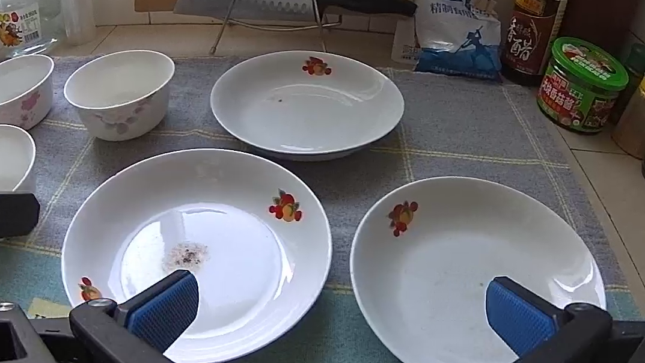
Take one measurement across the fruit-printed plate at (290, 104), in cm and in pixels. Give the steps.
Real size ≈ 18.0 cm
Edges: (211, 105), (403, 105)
Apparent size = 403 - 211 = 192 px
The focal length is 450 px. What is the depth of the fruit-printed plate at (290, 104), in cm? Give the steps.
Depth = focal length * real size / apparent size = 450 * 18.0 / 192 = 42.2 cm
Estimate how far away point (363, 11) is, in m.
0.527
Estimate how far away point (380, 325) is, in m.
0.255
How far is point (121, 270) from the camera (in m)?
0.277
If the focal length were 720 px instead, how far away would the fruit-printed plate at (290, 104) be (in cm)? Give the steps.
Depth = focal length * real size / apparent size = 720 * 18.0 / 192 = 67.5 cm
